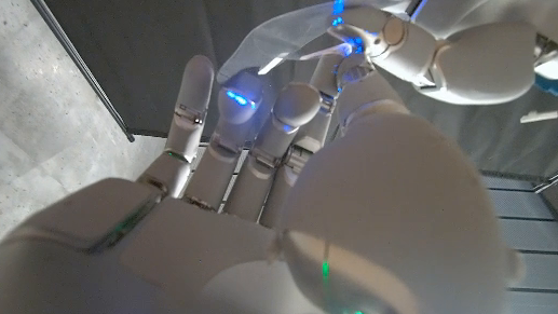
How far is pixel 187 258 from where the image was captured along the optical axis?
60 millimetres

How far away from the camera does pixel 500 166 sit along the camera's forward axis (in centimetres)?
87.0

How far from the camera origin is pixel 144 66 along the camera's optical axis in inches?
24.33

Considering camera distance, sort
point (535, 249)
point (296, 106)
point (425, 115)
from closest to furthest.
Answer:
point (296, 106), point (425, 115), point (535, 249)

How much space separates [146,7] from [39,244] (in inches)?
23.60

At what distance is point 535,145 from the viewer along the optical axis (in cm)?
77.7

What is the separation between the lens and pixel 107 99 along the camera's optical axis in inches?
28.34

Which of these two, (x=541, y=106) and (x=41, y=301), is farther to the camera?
(x=541, y=106)

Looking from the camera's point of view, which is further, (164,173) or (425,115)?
(425,115)

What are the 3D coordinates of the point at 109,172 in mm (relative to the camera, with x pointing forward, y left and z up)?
(950, 716, -59)

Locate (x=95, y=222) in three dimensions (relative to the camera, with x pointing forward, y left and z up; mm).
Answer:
(56, 46, -15)

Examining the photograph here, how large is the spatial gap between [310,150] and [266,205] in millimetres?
33

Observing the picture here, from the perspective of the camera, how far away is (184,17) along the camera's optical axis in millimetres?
513

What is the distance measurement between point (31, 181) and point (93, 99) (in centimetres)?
34.2

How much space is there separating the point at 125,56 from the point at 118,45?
29mm

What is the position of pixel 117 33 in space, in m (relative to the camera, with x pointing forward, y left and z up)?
(0.549, 0.394, 0.276)

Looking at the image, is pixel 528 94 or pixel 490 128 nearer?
pixel 528 94

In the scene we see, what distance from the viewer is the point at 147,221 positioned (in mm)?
65

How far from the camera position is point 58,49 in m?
0.661

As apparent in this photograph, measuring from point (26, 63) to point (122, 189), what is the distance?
81.6cm

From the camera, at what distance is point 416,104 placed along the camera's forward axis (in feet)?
2.264

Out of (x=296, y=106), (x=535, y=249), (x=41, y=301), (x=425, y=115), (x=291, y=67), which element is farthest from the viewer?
(x=535, y=249)
